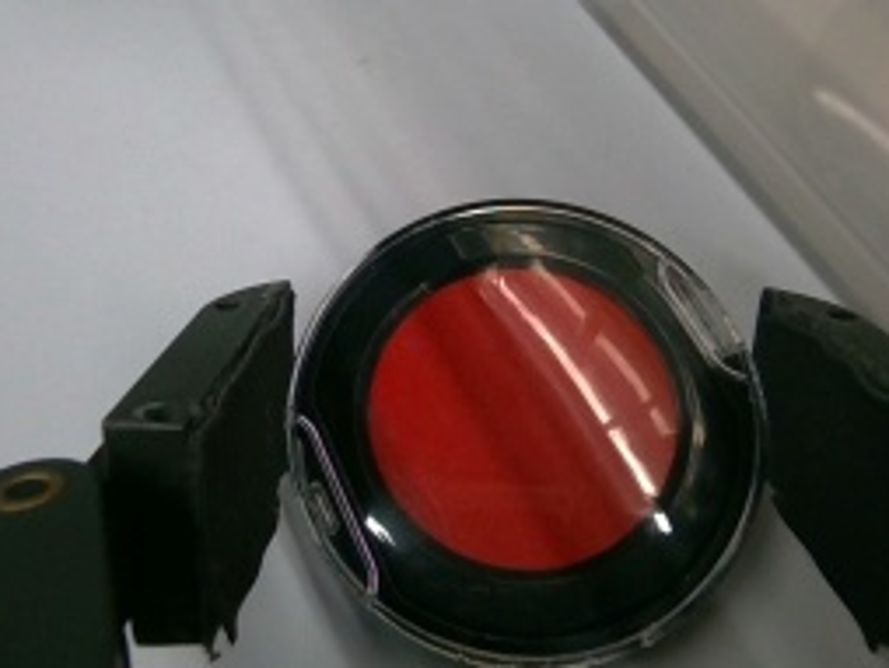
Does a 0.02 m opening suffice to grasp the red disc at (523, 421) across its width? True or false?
False
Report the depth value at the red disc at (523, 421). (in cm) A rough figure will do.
The depth is 9 cm.
